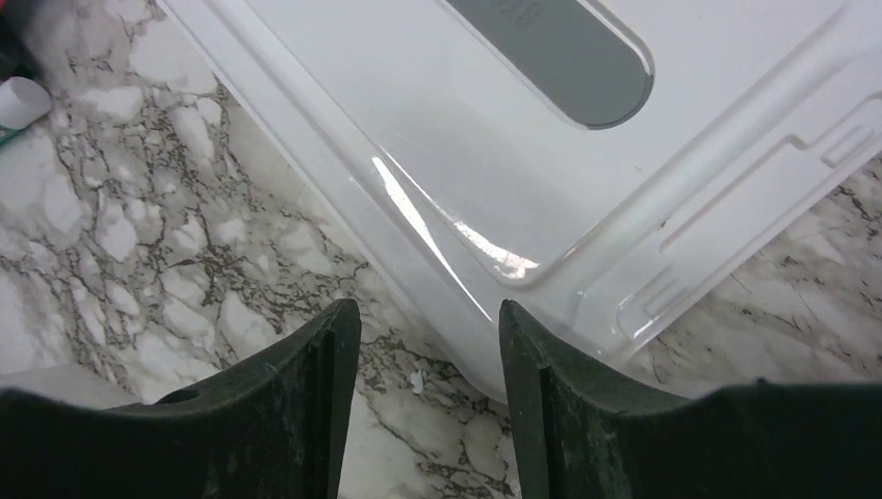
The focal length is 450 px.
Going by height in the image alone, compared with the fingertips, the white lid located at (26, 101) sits higher.
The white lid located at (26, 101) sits 24.7 centimetres from the gripper's fingertips.
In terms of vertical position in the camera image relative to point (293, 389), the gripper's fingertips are further up.
